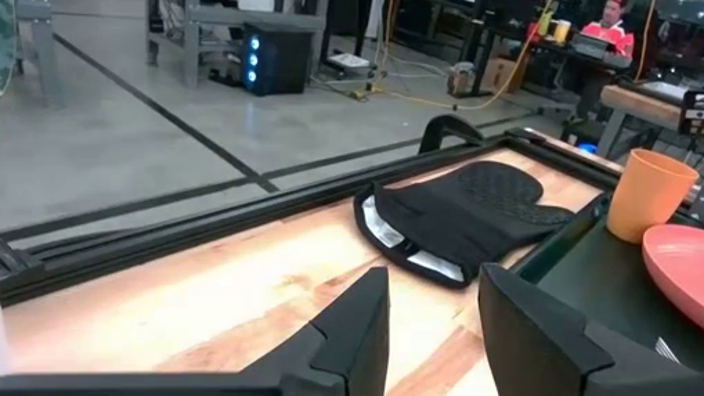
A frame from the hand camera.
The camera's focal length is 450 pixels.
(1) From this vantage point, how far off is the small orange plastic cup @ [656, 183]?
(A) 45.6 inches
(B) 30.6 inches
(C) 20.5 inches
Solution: (C) 20.5 inches
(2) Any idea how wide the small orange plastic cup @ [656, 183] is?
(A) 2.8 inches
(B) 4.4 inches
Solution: (A) 2.8 inches
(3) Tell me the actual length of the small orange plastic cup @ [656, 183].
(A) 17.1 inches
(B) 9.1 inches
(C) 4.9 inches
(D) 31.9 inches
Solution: (C) 4.9 inches
